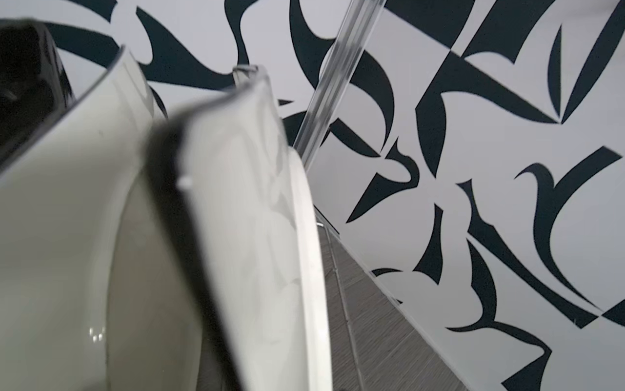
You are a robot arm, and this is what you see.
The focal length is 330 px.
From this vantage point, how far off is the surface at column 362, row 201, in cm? 58.0 cm.
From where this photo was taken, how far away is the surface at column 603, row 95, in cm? 35.3 cm.
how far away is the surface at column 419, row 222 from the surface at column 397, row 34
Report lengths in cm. 26.7 cm.
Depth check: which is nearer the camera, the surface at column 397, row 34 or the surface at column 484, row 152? The surface at column 484, row 152.
